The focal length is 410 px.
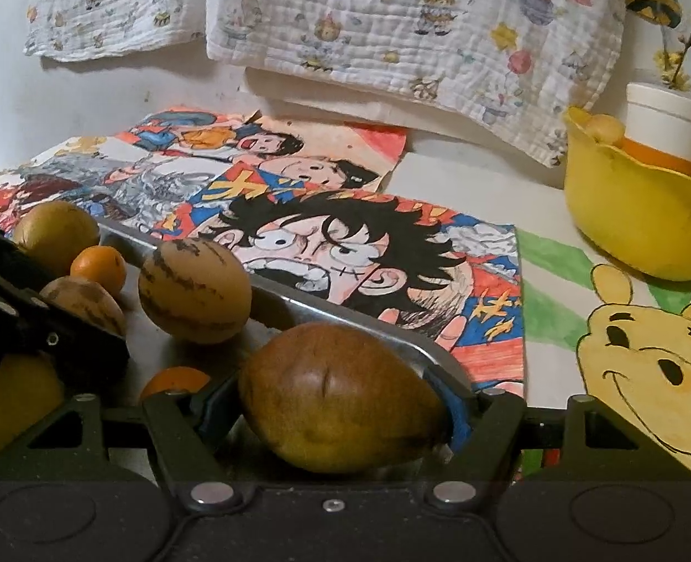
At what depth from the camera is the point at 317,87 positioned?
45.2 centimetres

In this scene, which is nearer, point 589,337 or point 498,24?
point 589,337

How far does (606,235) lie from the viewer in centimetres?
29.1

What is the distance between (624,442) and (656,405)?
172 mm

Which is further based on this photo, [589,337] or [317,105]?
[317,105]

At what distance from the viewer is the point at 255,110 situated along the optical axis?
517 mm

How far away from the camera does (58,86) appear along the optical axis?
60.3 cm

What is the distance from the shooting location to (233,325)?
183 millimetres

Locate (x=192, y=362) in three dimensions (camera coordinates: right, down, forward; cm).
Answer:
(-7.3, 3.9, 18.7)

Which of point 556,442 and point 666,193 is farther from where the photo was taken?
point 666,193

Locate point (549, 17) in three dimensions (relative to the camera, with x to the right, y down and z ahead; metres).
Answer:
(0.206, -0.260, 0.313)

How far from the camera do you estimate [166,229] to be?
28.9cm

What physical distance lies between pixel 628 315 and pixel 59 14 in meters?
0.915

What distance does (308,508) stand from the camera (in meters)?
0.052

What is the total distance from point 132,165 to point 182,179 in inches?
3.17

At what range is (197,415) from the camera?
9.5 centimetres

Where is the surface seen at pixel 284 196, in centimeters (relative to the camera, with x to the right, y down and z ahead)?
(-5.2, -7.3, 34.8)

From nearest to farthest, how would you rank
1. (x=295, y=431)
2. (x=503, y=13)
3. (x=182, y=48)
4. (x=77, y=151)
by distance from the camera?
(x=295, y=431)
(x=503, y=13)
(x=77, y=151)
(x=182, y=48)

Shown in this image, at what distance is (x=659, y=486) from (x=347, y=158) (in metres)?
0.434

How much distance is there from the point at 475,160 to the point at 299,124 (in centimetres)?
22.2

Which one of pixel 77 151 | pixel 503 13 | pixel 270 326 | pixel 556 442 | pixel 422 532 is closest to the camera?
pixel 422 532

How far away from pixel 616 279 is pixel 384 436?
281 mm

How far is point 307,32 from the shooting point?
1.335 feet
